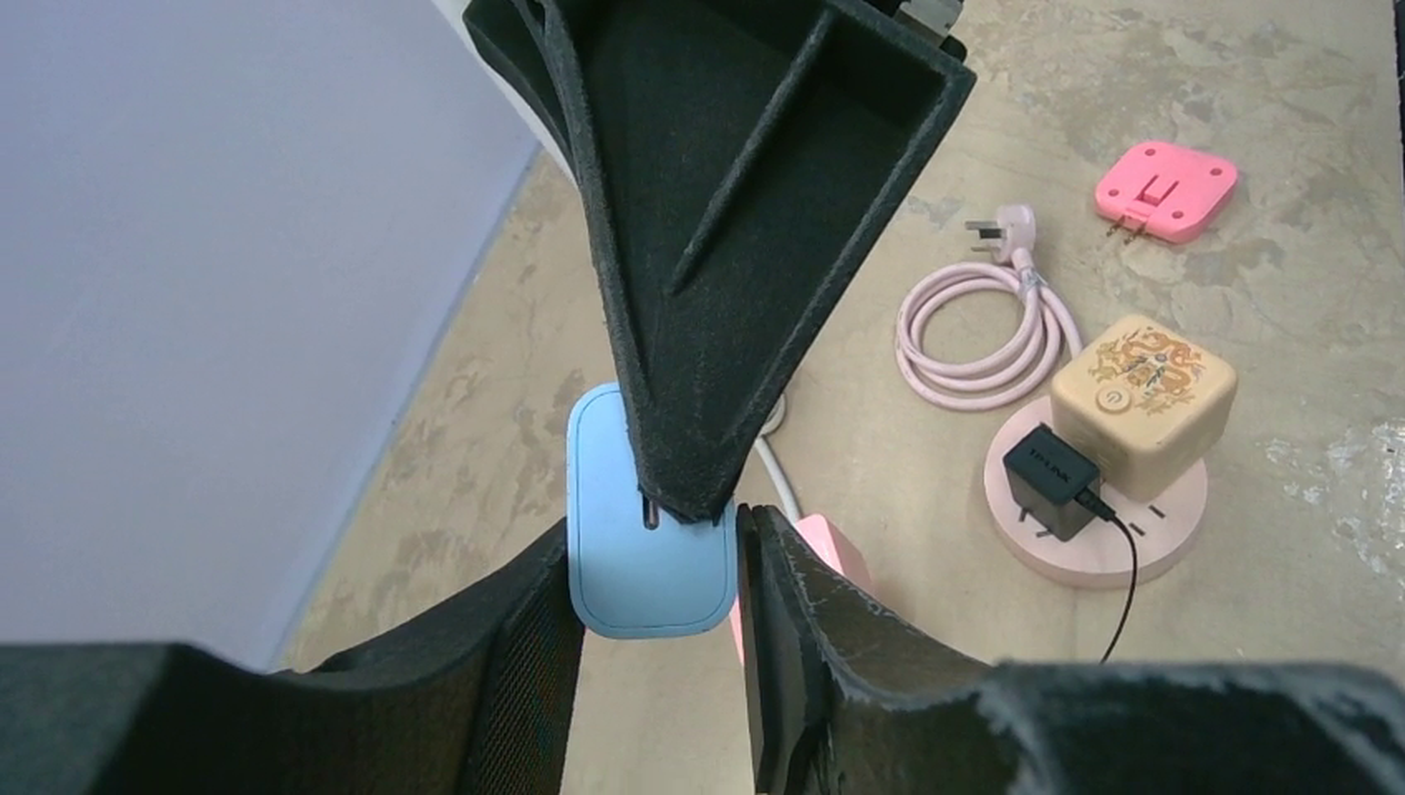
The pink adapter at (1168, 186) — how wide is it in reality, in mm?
about 66 mm
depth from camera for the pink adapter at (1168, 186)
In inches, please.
about 16.7 in
